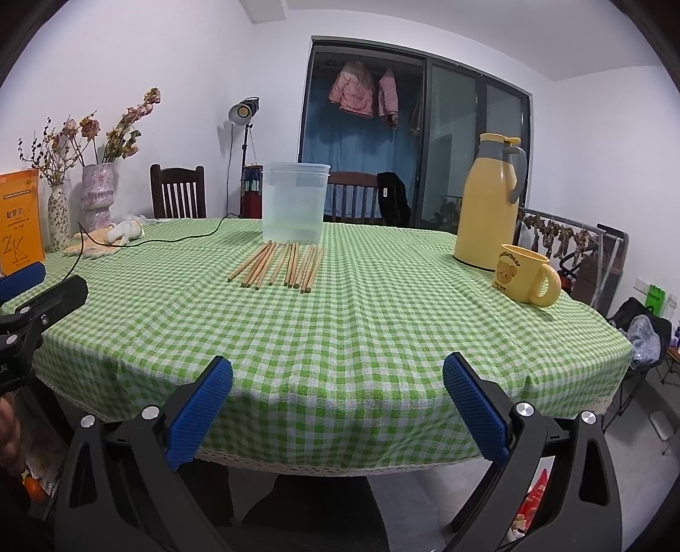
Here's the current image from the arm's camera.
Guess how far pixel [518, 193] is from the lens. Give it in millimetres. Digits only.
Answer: 429
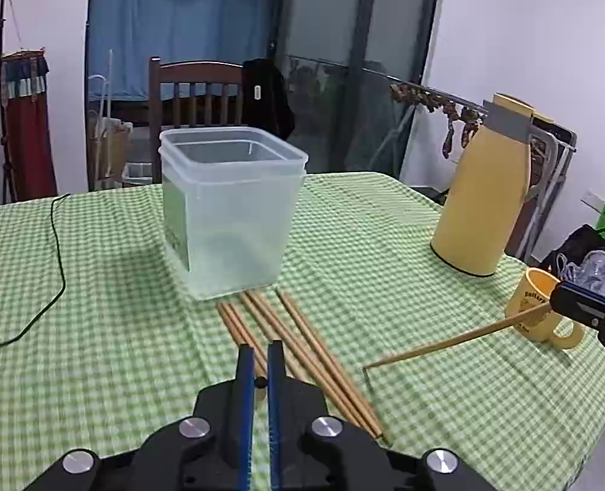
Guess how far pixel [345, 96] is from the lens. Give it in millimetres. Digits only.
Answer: 2505
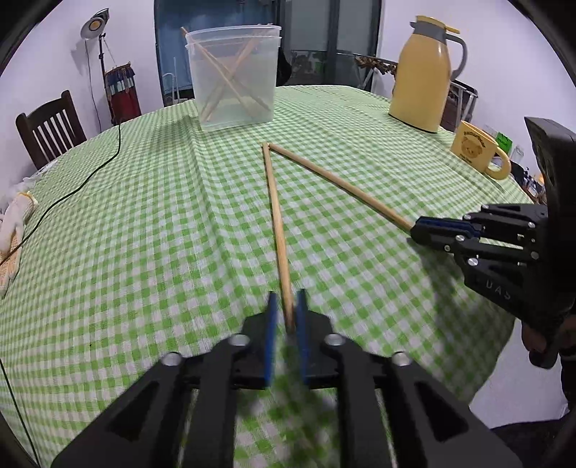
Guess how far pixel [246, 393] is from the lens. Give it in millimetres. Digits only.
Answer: 94
